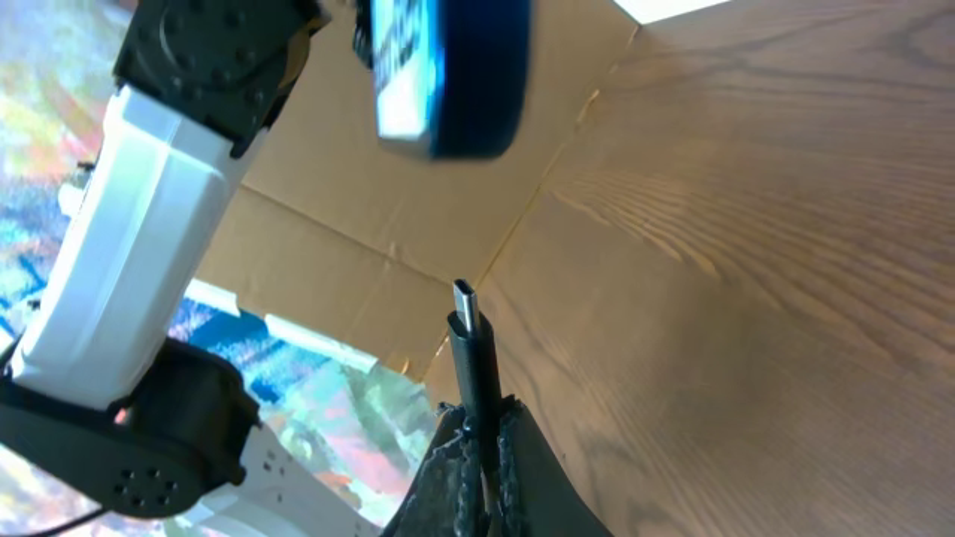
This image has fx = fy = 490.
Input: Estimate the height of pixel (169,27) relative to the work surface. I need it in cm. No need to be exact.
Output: 44
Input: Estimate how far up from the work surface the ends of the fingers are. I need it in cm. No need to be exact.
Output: 31
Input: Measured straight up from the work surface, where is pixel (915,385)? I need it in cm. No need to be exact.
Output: 0
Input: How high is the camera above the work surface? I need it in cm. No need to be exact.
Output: 36
